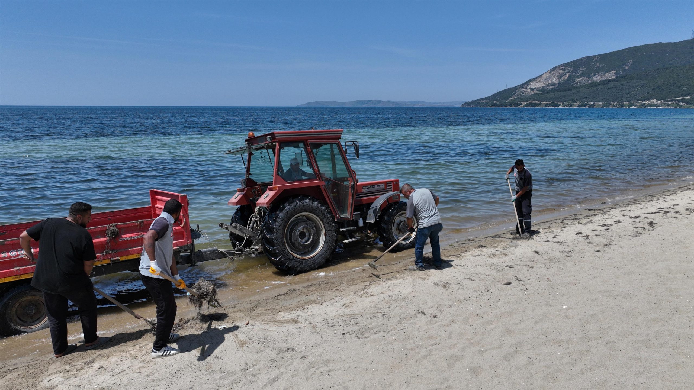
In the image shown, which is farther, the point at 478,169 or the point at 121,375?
the point at 478,169

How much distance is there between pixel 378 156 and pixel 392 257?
1628 centimetres

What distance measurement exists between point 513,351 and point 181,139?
34367mm

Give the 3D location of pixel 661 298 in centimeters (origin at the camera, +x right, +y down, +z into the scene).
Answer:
(389, 128, 524)

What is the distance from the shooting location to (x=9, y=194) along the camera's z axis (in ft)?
44.2

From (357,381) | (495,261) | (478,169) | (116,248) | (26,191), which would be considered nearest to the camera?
(357,381)

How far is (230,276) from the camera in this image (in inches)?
284

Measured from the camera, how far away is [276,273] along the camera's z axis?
23.5ft

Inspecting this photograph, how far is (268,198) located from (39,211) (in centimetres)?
868

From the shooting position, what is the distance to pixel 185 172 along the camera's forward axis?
17.7 m

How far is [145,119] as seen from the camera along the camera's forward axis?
74625mm

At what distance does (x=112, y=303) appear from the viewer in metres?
6.27

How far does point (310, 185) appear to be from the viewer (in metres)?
6.95

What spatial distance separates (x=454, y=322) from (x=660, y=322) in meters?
2.24

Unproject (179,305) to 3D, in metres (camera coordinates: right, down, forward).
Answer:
(-2.37, 1.57, 6.00)

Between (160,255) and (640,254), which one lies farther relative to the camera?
(640,254)

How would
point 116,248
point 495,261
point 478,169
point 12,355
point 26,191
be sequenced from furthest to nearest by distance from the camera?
point 478,169
point 26,191
point 495,261
point 116,248
point 12,355

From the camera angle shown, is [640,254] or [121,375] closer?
[121,375]

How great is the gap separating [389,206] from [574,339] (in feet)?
13.7

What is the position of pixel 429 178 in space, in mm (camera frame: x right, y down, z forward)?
(3204, -631, 16406)

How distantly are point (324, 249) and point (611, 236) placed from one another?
17.7 ft

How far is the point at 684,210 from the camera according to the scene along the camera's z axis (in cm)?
966

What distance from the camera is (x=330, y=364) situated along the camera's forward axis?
4012mm
